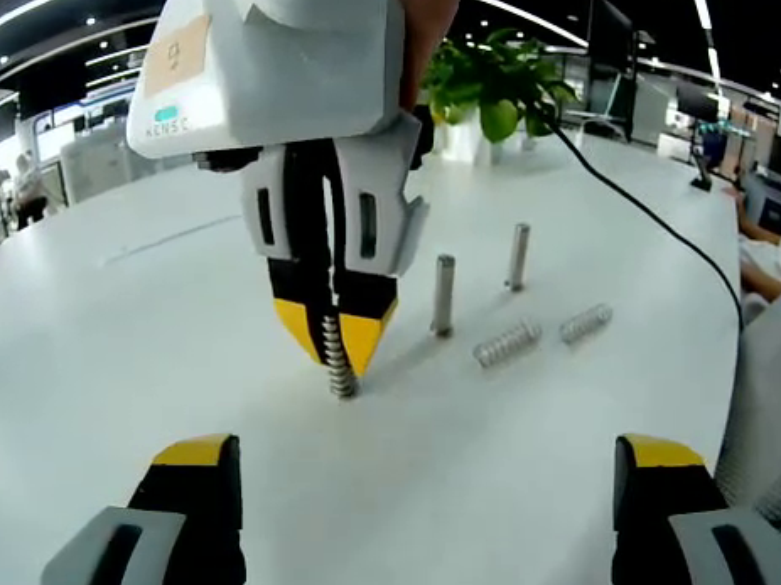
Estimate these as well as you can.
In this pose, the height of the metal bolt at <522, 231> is 5.3 cm.
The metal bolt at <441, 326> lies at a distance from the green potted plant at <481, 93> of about 51.9 cm.
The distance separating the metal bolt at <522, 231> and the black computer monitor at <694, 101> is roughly 536.1 cm.
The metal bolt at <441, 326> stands 5.7 cm high.
